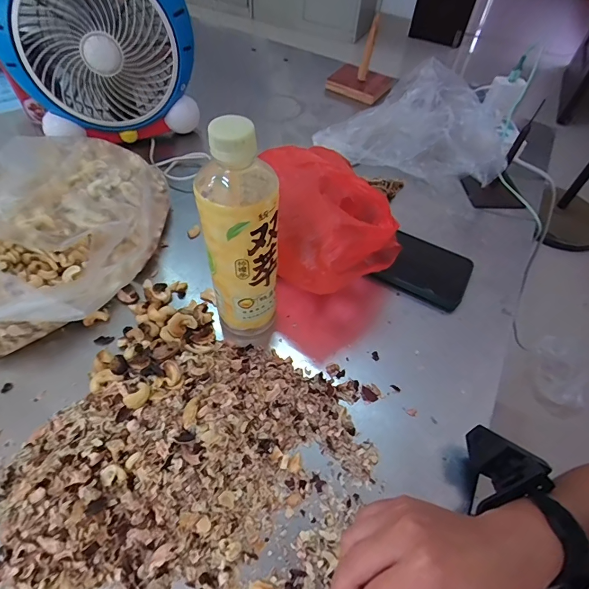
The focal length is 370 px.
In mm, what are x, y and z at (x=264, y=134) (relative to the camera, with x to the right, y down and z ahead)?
(-60, -320, 748)

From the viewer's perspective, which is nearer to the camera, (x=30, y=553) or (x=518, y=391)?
(x=30, y=553)

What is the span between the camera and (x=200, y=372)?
34.1cm

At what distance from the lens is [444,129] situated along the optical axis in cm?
58.0

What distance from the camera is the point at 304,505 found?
299mm

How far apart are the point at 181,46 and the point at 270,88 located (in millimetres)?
398

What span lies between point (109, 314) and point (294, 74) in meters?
0.69

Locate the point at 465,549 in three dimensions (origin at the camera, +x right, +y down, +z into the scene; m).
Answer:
(0.098, 0.146, 0.215)

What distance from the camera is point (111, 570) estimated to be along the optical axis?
26.6 cm

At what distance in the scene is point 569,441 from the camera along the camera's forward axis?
1.16m

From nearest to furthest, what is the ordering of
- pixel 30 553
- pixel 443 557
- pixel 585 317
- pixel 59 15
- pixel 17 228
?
pixel 443 557, pixel 30 553, pixel 17 228, pixel 59 15, pixel 585 317

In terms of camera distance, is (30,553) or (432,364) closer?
(30,553)

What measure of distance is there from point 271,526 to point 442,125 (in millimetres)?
586

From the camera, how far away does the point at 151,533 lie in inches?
10.71

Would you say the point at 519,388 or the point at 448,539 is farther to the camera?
the point at 519,388

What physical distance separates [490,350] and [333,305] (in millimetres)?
179

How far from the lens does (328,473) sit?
0.32 m

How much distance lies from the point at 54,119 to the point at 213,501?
55.8 cm

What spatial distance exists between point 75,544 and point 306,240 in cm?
29.3

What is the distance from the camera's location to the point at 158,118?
1.886 ft

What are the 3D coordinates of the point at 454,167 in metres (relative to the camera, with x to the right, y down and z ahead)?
(0.242, -0.192, 0.566)

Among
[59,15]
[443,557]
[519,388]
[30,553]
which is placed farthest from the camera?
[519,388]

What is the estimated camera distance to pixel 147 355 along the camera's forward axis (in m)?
0.34
